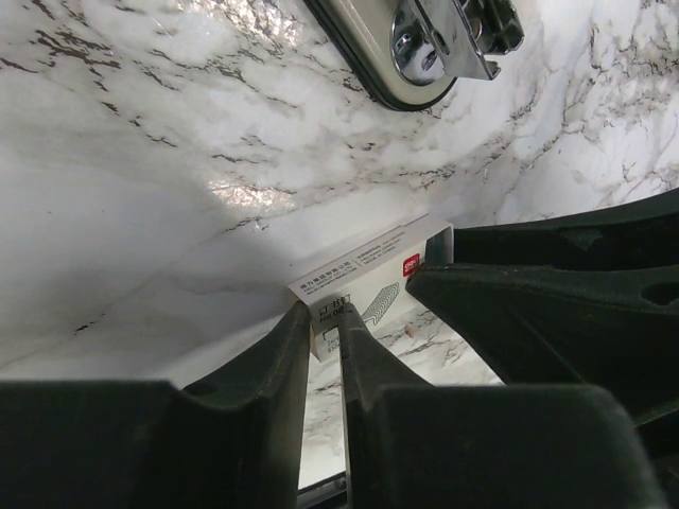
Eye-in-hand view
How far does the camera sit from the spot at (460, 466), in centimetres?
Roughly 3.0 centimetres
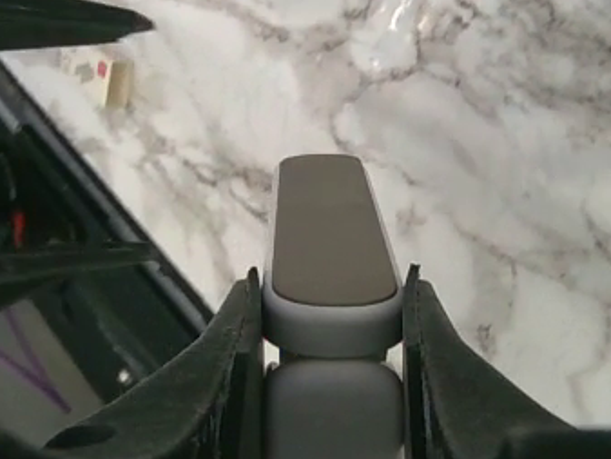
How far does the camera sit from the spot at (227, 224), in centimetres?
Roughly 40.6 centimetres
